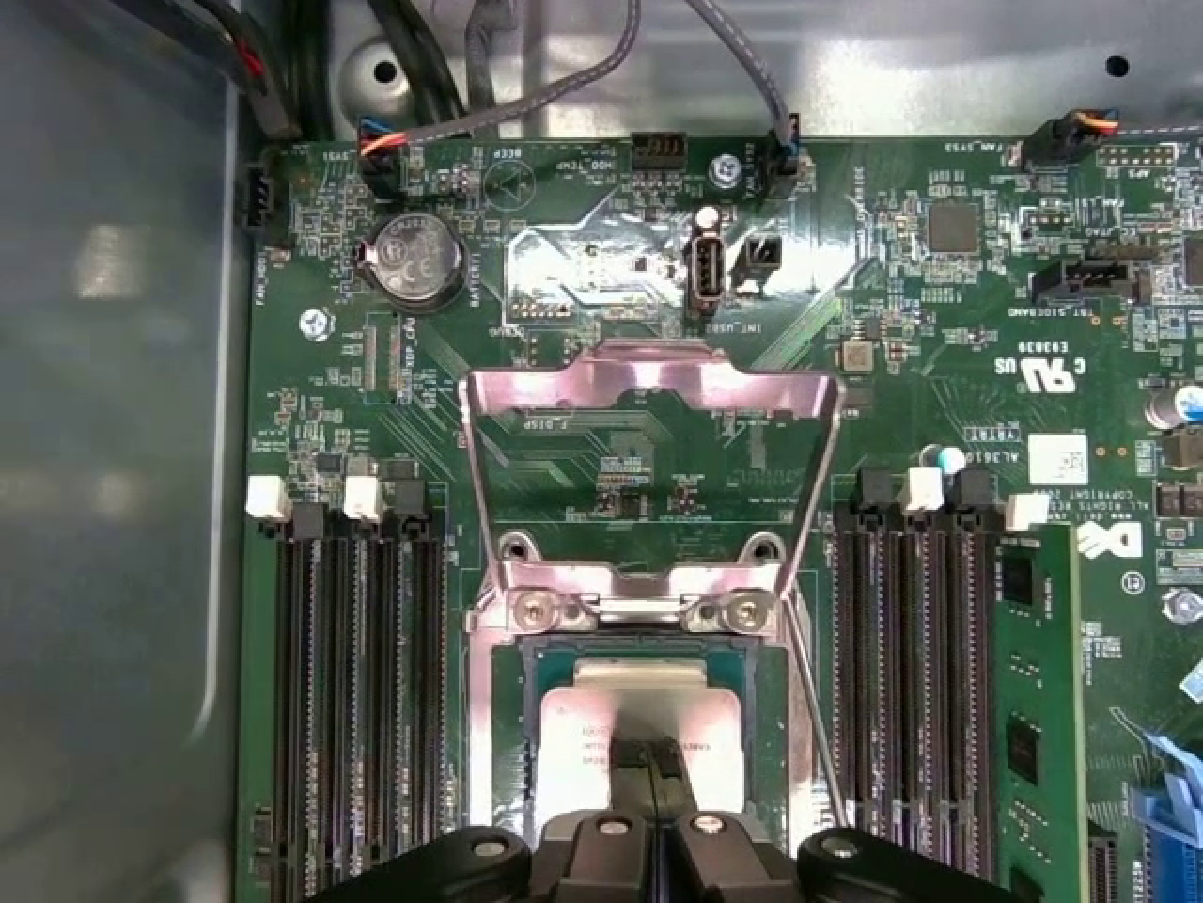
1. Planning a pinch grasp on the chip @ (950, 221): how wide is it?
0.011 m
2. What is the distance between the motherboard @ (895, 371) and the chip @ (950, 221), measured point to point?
0.037 m
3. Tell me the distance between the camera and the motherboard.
0.168 m
